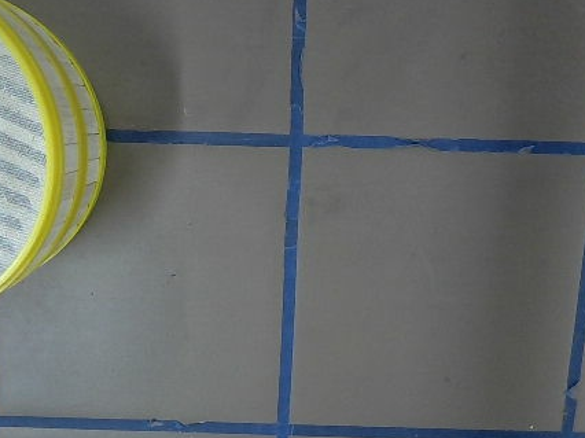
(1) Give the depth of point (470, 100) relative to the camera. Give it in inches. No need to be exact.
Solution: The depth is 20 inches.
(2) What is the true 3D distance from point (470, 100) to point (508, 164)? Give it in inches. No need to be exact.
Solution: The distance is about 2 inches.
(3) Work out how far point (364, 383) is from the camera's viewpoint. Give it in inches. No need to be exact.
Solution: About 21 inches.
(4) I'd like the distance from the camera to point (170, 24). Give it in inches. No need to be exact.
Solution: About 19 inches from the camera.
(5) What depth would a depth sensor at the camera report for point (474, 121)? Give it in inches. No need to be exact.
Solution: Looks like 20 inches.
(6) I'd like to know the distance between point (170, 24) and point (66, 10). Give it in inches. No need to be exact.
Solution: It's about 3 inches.
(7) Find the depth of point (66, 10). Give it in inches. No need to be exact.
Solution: Maybe 19 inches.
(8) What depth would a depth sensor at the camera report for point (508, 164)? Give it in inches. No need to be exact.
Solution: Approximately 20 inches.
